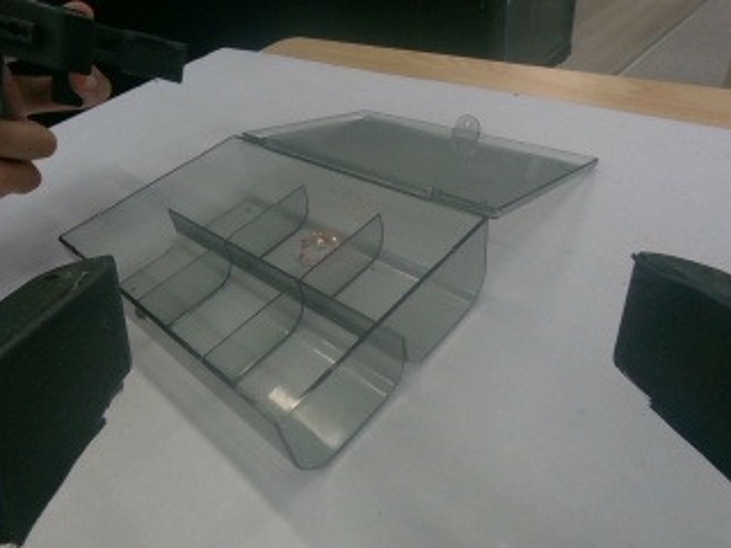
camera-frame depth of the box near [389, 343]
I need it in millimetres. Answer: 187 millimeters
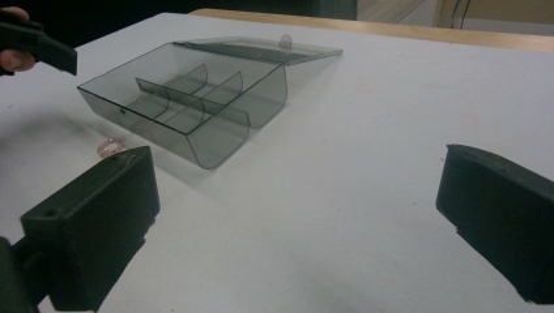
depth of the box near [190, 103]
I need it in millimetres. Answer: 291 millimeters
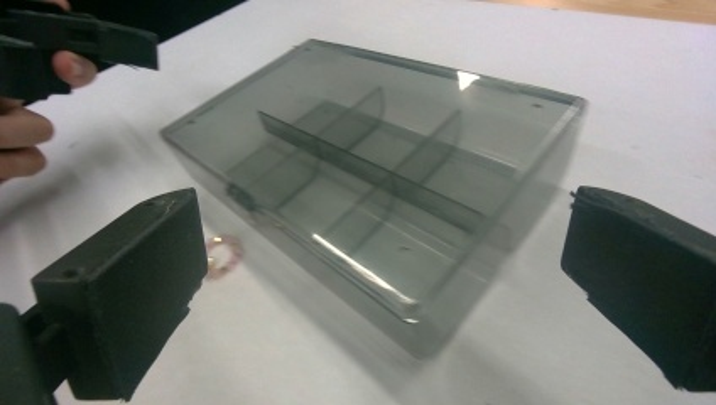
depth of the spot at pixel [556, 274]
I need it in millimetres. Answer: 155 millimeters
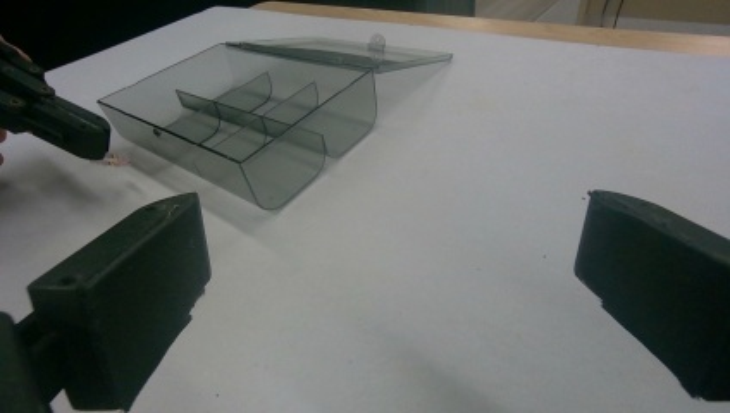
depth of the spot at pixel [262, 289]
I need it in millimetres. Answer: 190 millimeters
